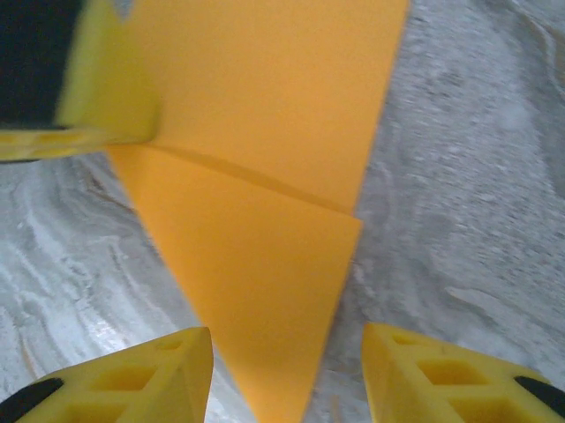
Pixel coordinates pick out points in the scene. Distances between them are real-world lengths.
### dist point x=259, y=152 to point x=132, y=256?
70 millimeters.

### i need the depth for point x=482, y=302
130 millimeters.

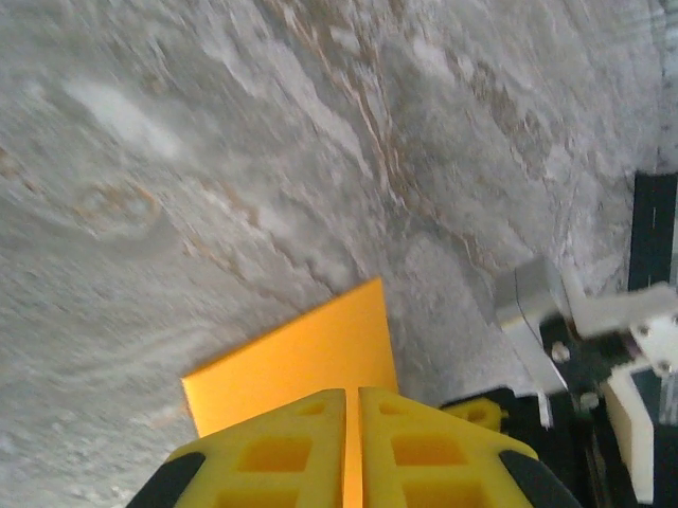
### dist point x=451, y=165 to point x=480, y=17?
92 millimeters.

### i need the depth for point x=180, y=146
130 millimeters.

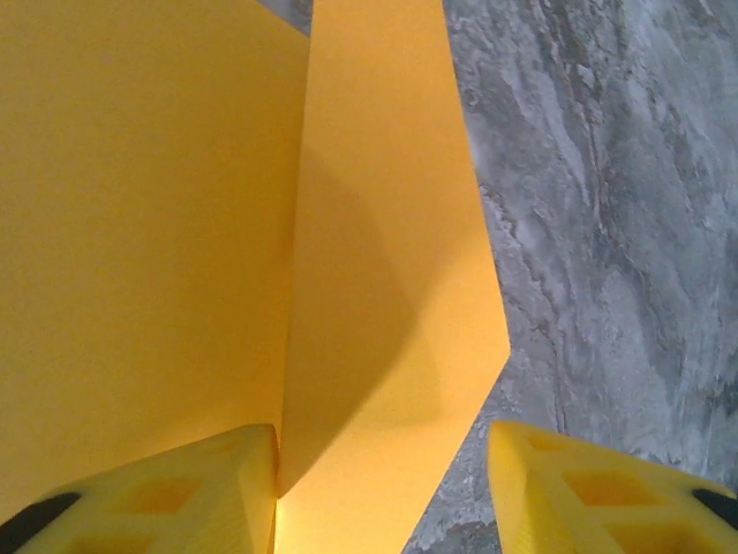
### dist point x=476, y=462 to point x=16, y=361?
152 millimeters.

### i need the depth for point x=492, y=206
166 millimeters.

